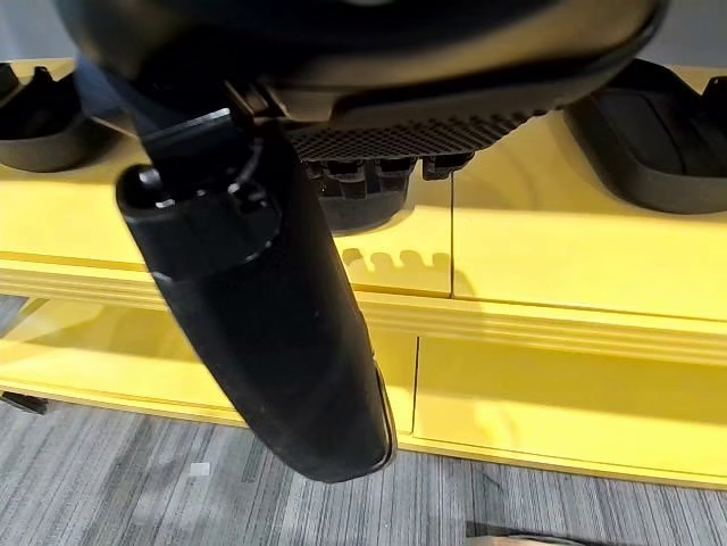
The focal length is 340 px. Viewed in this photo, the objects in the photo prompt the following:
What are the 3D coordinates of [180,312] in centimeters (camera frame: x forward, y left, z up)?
(7.5, 3.9, -0.7)

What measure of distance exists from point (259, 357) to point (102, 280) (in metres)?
0.34

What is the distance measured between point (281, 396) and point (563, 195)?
33.6cm

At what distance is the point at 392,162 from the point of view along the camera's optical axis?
0.09 meters

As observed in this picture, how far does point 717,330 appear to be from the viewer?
250 millimetres

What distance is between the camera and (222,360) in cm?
7.9

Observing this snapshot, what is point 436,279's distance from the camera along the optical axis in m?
0.27

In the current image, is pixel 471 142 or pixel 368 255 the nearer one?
pixel 471 142

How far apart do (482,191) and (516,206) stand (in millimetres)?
35

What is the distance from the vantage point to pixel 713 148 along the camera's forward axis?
0.33 meters

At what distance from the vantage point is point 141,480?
2.345ft

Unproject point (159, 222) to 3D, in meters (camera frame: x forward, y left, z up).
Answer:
(0.062, 0.036, 0.010)

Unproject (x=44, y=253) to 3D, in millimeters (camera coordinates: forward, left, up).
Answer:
(327, 299, 24)

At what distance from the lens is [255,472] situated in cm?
71.3

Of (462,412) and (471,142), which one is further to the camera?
(462,412)

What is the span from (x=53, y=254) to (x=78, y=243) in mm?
24

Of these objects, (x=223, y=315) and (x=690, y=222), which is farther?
(x=690, y=222)

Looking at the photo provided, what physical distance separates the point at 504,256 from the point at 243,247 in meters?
0.26

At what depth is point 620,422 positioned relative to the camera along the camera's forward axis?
557mm

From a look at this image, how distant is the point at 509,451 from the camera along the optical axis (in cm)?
54.5

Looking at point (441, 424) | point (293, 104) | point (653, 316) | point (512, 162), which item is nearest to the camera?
point (293, 104)

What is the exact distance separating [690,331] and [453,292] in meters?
0.18

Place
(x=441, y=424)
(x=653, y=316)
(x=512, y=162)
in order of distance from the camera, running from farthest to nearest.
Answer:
(x=441, y=424)
(x=512, y=162)
(x=653, y=316)
